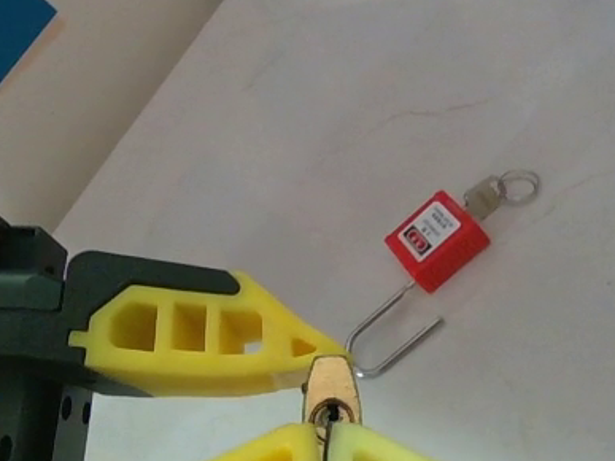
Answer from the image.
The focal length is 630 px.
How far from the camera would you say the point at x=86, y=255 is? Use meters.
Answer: 0.141m.
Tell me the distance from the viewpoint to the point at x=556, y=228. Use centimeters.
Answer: 32.0cm.
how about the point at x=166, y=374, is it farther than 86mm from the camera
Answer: Yep.
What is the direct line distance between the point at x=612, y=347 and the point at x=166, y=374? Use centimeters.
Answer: 21.1cm.
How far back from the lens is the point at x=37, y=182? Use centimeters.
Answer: 73.8cm.
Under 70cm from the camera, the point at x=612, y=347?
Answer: Yep.
